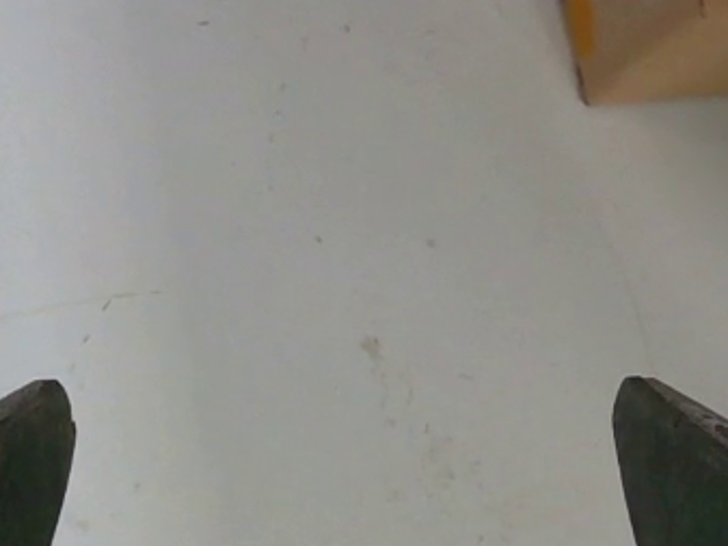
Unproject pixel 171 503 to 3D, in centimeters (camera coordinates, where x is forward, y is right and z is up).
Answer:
(44.1, -9.2, -11.0)

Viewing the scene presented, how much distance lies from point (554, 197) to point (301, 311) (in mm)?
175

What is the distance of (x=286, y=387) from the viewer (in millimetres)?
474

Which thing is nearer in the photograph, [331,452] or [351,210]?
[331,452]

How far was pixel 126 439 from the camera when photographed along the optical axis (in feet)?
1.451

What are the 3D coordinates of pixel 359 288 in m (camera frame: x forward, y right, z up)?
(0.502, -0.002, -0.008)

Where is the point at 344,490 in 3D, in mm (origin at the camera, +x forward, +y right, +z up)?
(469, -10, -111)

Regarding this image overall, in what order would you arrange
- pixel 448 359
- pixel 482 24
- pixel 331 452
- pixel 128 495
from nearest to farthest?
pixel 128 495
pixel 331 452
pixel 448 359
pixel 482 24

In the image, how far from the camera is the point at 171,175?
486 millimetres

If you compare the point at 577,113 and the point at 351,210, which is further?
the point at 577,113

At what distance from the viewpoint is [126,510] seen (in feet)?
1.422

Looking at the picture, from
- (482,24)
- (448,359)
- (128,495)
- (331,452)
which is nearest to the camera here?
(128,495)

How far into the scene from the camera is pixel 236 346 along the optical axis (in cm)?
47.2

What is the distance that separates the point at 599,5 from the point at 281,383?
29.6 cm

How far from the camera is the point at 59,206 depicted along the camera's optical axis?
18.22 inches

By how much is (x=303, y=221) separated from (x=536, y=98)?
0.176 m

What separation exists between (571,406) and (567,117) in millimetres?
180

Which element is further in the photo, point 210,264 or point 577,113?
point 577,113

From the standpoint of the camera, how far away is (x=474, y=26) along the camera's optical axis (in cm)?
57.3

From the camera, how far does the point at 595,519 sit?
1.671 feet

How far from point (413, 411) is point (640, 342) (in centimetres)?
15.2

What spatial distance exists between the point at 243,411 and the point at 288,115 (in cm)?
16.6

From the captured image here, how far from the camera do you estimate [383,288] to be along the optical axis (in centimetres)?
50.7
